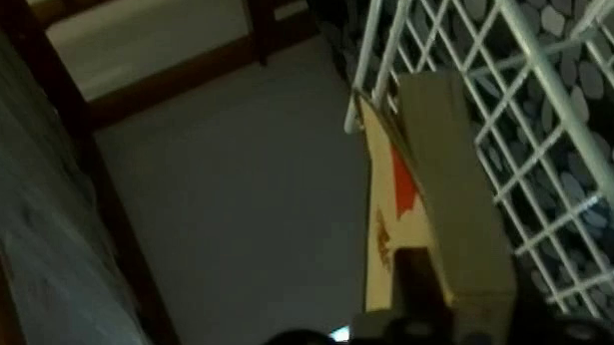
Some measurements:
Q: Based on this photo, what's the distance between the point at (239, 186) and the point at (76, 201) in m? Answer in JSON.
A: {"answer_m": 0.51}
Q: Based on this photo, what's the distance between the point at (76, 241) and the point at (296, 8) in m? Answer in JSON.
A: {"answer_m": 0.97}
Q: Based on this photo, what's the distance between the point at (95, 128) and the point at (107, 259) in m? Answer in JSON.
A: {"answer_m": 0.58}
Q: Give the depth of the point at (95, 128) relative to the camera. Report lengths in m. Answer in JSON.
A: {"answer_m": 1.98}
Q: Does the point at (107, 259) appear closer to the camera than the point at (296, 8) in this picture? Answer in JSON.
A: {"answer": true}
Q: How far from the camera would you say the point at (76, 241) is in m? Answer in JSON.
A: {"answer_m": 1.27}
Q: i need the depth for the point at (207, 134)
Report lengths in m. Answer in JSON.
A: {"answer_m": 1.96}
